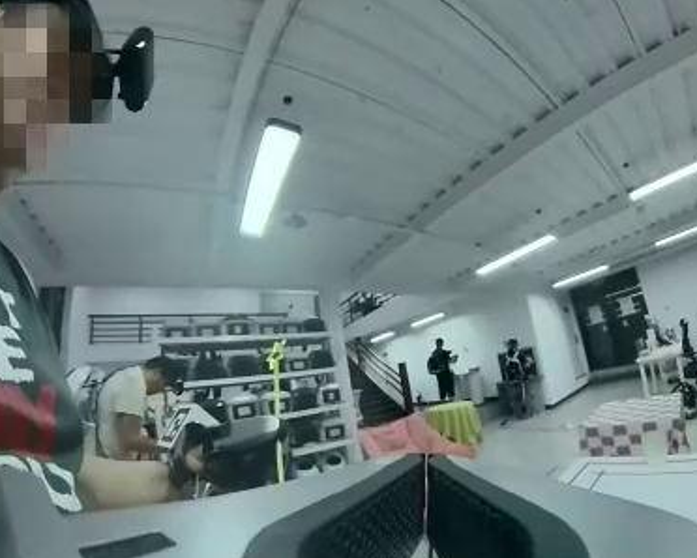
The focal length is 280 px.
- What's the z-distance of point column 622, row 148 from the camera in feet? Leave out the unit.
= 6
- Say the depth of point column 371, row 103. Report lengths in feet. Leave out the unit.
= 6
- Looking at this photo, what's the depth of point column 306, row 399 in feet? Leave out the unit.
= 10
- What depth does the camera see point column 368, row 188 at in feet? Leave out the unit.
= 9
